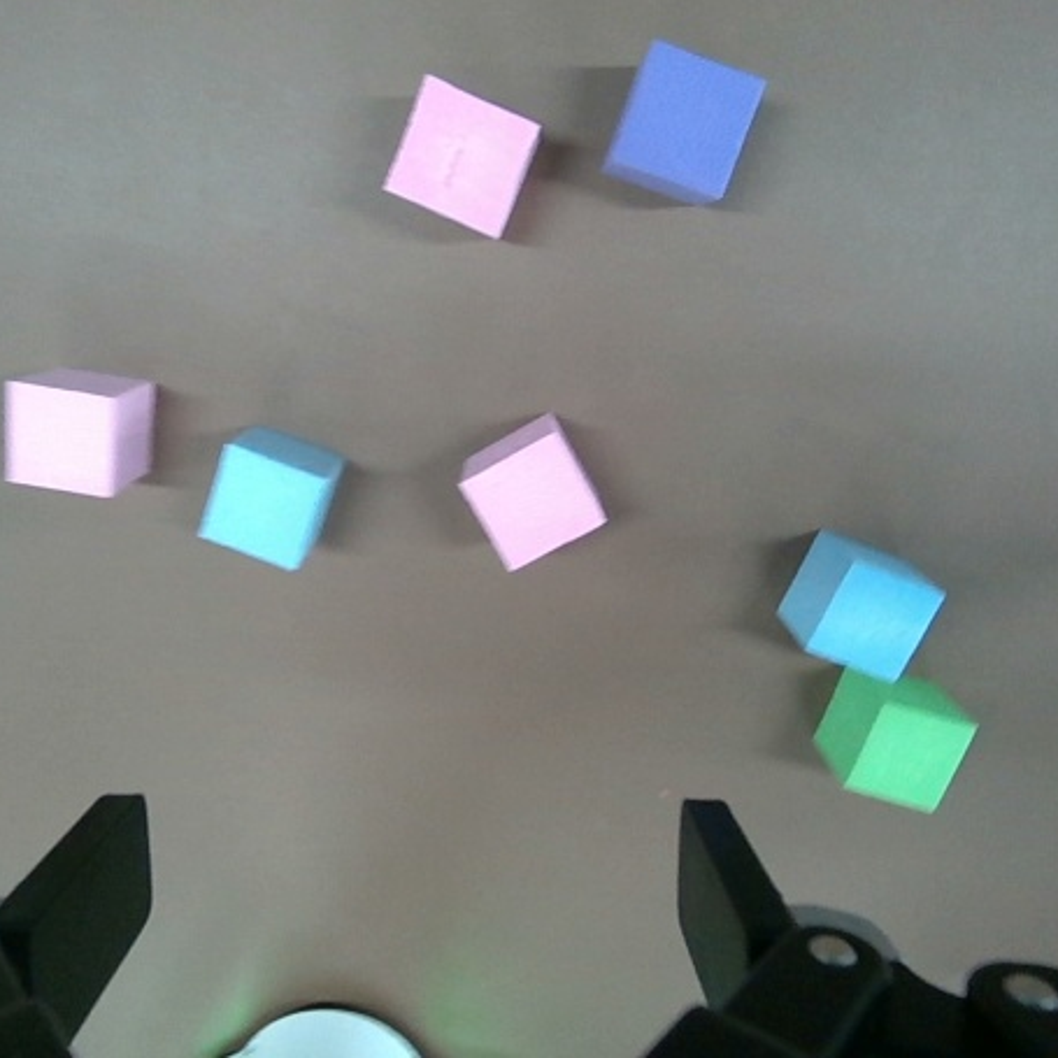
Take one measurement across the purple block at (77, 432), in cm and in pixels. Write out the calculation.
Actual size ≈ 8.2 cm
Edges: (5, 428), (151, 437)
Size in the image = √((151 - 5)² + (437 - 428)²) = 146 px
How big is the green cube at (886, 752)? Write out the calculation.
Actual size ≈ 8.2 cm
Edges: (867, 794), (919, 680)
Size in the image = √((919 - 867)² + (794 - 680)²) = 125 px
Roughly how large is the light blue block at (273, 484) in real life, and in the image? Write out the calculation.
Actual size ≈ 7.9 cm
Edges: (249, 553), (291, 435)
Size in the image = √((291 - 249)² + (553 - 435)²) = 125 px
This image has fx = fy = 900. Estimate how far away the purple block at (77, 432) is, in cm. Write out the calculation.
Distance = focal length · actual size / size in the image = 900 · 8.2 / 146 = 50.5 cm
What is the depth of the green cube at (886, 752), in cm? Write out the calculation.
Distance = focal length · actual size / size in the image = 900 · 8.2 / 125 = 59.0 cm
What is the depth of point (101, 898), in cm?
13.3
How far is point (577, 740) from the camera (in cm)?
61.8
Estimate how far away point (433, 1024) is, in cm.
69.0
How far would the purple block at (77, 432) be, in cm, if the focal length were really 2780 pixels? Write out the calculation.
Distance = focal length · actual size / size in the image = 2780 · 8.2 / 146 = 156.1 cm
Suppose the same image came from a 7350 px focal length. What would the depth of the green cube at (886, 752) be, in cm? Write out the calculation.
Distance = focal length · actual size / size in the image = 7350 · 8.2 / 125 = 482.2 cm
